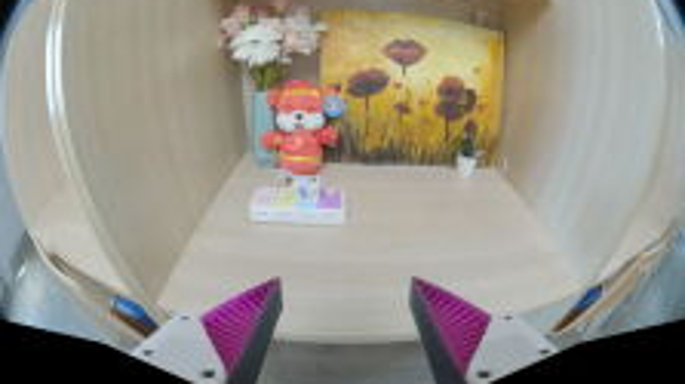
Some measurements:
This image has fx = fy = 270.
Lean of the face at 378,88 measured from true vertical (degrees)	12
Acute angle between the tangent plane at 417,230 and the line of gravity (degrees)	90
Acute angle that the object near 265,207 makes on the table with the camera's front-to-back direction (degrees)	90
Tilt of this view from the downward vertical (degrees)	56
